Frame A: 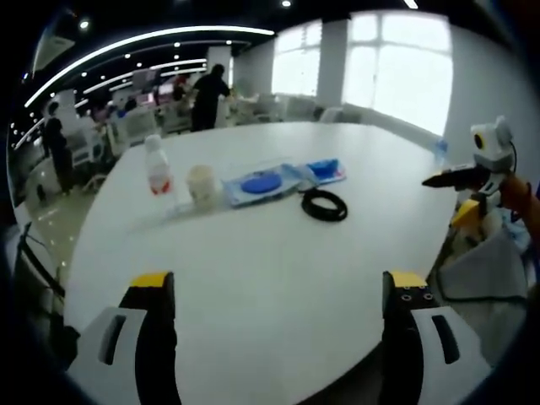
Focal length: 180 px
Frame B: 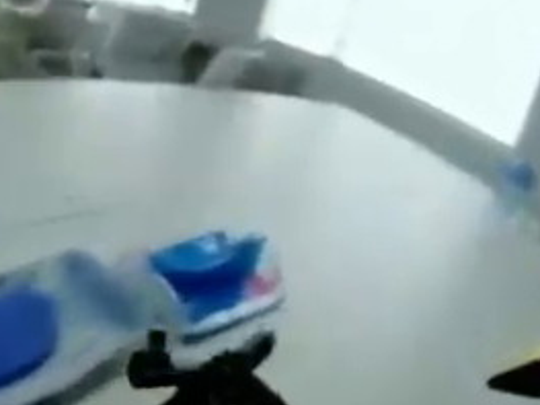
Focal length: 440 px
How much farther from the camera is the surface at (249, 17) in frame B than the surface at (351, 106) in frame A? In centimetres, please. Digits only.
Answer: 39.7
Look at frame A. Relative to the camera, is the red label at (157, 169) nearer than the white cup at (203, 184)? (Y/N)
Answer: Y.
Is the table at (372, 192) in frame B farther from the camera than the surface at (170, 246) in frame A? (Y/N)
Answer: Y.
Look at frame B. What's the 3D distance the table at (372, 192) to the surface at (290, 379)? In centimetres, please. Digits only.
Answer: 60.1
